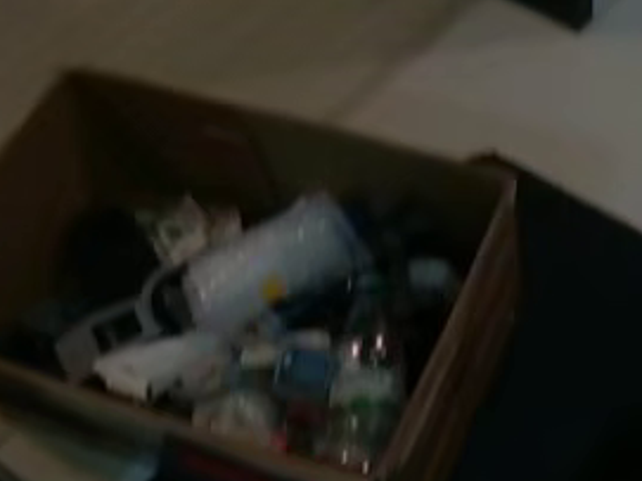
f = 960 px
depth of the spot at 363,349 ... 27.2 inches.
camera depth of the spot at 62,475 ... 31.0 inches.
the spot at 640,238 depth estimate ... 31.3 inches.
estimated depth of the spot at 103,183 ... 35.2 inches.
